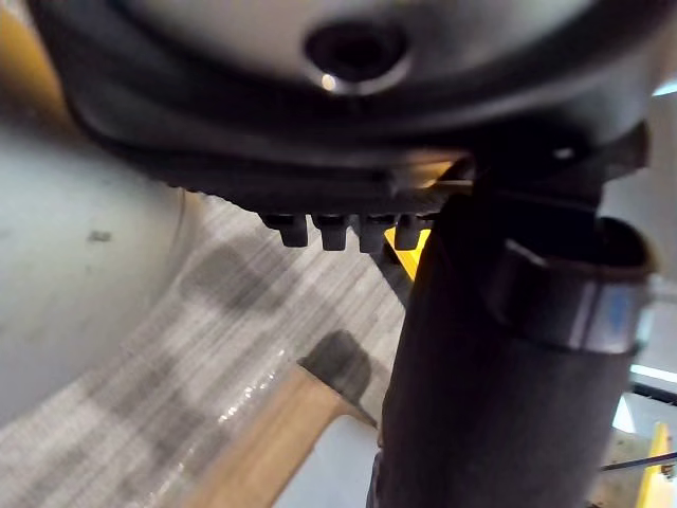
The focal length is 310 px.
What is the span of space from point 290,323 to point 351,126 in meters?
0.696

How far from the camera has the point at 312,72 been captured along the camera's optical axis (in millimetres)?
44

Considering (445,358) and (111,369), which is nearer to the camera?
(445,358)

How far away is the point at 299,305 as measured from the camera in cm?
72.2

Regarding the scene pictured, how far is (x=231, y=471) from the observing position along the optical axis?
2.053ft

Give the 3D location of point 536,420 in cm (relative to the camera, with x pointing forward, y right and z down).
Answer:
(4.6, 2.7, 2.2)

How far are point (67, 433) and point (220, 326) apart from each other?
11.18 inches

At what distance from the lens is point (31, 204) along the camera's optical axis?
91mm

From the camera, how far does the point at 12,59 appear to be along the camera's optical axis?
0.074m

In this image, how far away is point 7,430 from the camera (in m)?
0.466

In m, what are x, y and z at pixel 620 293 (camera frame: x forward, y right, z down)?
(0.040, 0.035, 0.003)

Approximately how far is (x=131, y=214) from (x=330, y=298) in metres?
0.654

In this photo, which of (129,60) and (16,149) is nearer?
(129,60)

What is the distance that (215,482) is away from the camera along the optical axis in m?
0.636

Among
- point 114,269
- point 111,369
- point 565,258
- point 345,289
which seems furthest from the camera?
point 345,289

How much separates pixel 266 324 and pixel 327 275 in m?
0.180

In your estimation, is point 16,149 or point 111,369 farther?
point 111,369

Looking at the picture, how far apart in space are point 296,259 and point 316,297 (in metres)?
0.106

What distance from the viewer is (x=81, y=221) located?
10.6 centimetres

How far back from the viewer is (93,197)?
0.106 m

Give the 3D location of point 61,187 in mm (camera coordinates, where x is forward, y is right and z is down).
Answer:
(97, -89, -26)

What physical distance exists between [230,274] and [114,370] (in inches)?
9.71

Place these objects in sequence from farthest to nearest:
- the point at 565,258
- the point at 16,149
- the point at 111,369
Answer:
the point at 111,369
the point at 16,149
the point at 565,258
